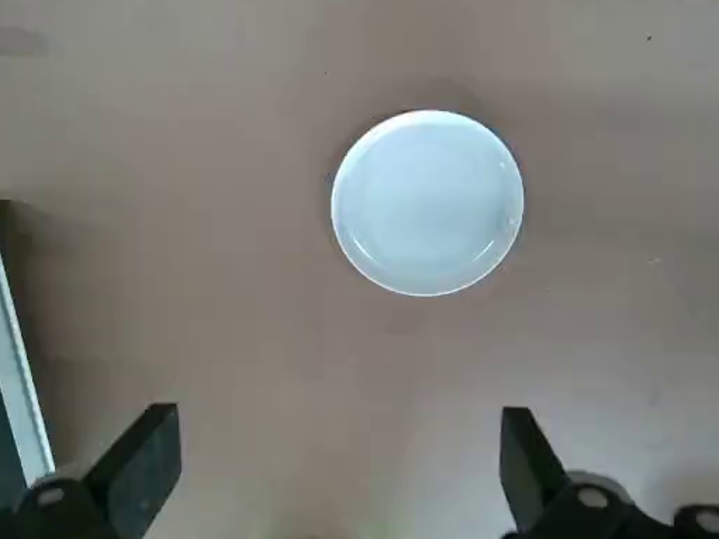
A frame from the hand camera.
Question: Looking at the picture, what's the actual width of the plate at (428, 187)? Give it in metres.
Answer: 0.187

